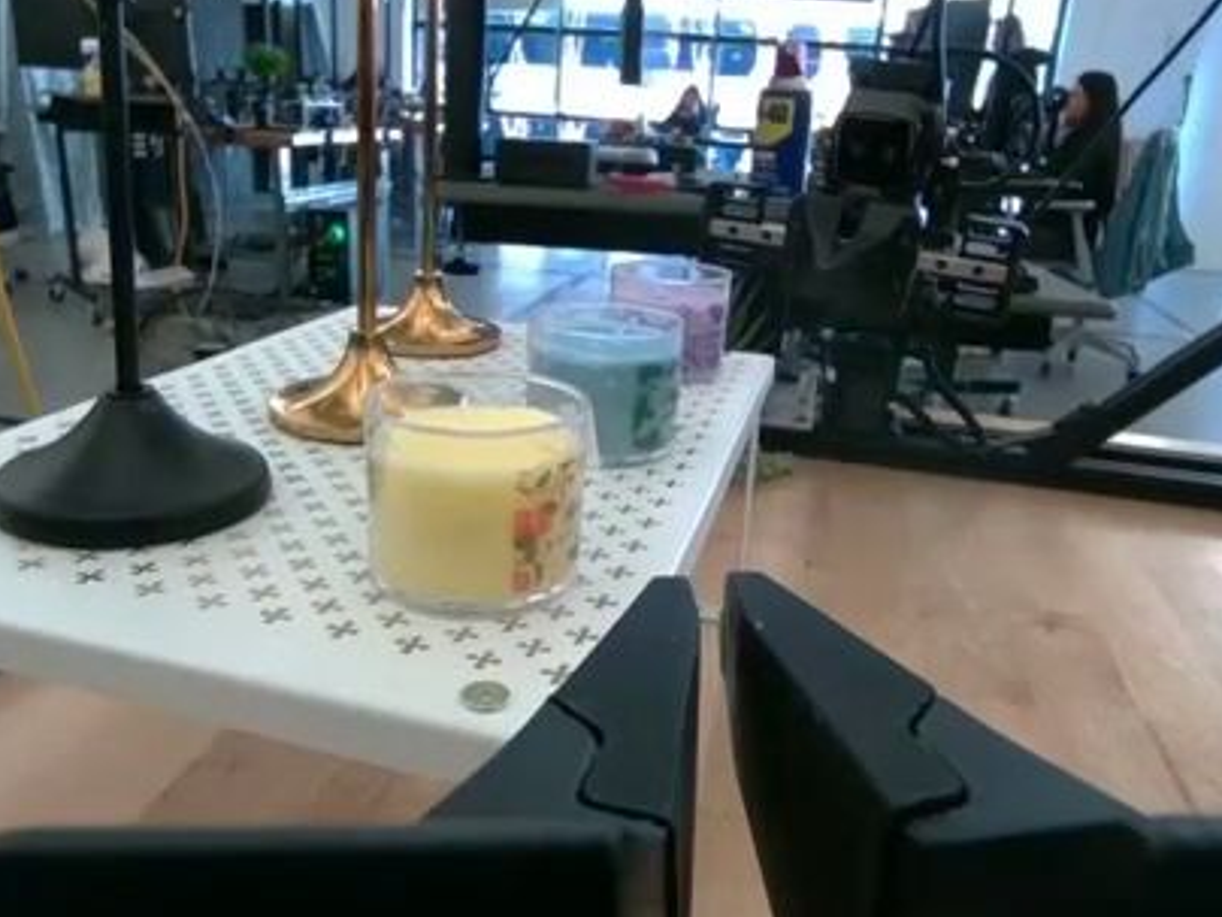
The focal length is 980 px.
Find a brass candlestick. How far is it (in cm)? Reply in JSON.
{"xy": [428, 331], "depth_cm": 42.5}
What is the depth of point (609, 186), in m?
1.133
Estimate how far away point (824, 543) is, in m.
0.596
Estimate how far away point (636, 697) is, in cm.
7.5
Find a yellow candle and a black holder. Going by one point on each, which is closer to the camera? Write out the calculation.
Yellow candle: pixel (473, 467), depth ~ 20.5 cm
Black holder: pixel (137, 482), depth ~ 24.0 cm
Depths: 20.5 < 24.0
Answer: yellow candle
